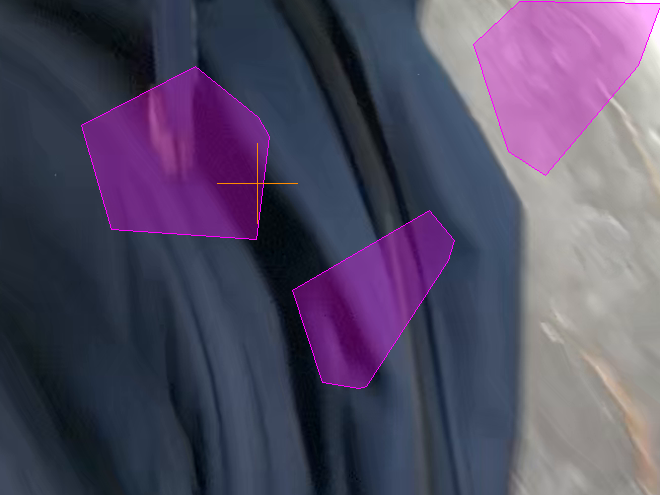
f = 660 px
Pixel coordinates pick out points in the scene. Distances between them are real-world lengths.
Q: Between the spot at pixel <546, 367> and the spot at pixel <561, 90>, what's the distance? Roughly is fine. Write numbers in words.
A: Six centimetres
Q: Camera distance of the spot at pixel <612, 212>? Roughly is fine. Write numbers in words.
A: Eighteen centimetres
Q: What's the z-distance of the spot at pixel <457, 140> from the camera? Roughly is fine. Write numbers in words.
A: Seventeen centimetres
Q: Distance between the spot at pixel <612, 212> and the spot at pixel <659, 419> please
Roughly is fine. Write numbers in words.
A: Five centimetres
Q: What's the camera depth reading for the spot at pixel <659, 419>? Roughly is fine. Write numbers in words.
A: Seventeen centimetres
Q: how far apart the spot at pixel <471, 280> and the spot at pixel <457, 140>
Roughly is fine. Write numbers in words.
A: Three centimetres
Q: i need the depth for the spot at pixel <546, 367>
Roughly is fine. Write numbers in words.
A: Eighteen centimetres
